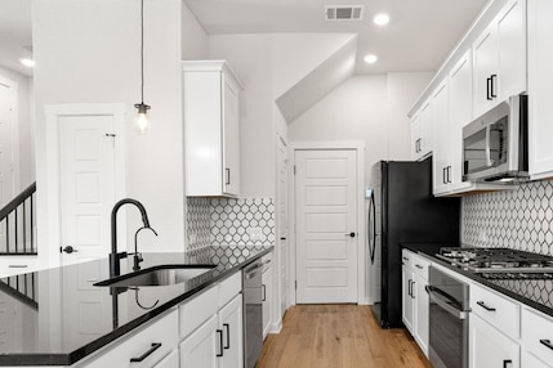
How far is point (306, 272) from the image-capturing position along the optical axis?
550cm

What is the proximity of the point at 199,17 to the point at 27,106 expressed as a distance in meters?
3.17

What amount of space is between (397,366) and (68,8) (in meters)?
4.01

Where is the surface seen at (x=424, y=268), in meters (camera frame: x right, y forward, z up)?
(1.16, 3.15, -0.66)

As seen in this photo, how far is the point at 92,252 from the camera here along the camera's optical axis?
3.72 metres

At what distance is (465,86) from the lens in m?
2.99

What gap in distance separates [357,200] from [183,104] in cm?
266

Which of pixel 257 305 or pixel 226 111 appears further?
pixel 226 111

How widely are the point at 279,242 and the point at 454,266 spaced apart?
7.62 feet

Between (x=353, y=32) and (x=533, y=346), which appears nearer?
(x=533, y=346)

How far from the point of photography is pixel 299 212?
556 cm

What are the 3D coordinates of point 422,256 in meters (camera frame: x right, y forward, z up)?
(1.17, 3.23, -0.58)

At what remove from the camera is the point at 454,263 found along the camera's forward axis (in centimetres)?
244

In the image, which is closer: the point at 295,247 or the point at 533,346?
the point at 533,346

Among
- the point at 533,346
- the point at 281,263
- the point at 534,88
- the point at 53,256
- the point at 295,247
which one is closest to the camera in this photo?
the point at 533,346

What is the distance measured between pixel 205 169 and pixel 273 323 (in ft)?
5.64

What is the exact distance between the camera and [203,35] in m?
4.36

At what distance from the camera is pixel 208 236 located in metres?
4.29

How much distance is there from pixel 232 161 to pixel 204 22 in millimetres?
1360

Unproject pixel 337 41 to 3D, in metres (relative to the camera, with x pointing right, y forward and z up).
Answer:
(0.62, 4.34, 1.42)

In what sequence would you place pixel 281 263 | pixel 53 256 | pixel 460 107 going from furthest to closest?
pixel 281 263 → pixel 53 256 → pixel 460 107

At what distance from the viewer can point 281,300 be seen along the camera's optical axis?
15.2 ft

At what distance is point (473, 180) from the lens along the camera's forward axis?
2.70 meters
